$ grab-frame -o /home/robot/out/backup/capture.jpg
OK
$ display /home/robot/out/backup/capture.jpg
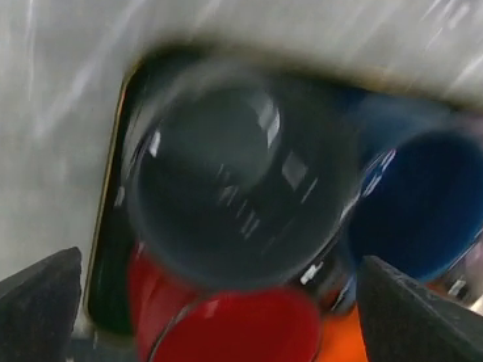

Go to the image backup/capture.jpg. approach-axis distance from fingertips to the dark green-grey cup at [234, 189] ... 93mm
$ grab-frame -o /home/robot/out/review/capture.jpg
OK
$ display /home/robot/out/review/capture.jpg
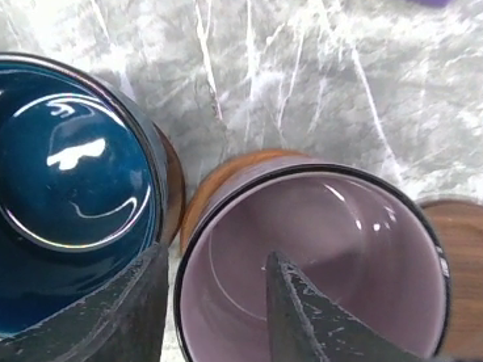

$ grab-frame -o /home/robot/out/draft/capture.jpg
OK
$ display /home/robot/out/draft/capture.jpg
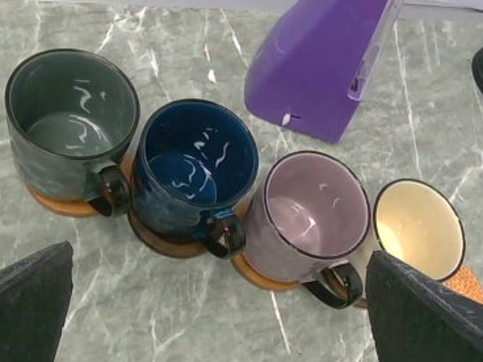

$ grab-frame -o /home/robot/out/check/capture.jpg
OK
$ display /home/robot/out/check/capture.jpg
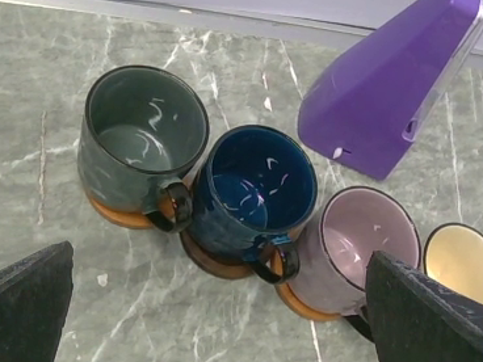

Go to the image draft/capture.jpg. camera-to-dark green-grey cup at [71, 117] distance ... 422mm
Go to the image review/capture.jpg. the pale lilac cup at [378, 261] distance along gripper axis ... 37mm
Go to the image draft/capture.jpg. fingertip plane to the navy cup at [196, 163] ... 222mm
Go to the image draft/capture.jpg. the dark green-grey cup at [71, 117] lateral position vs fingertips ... 135mm to the left
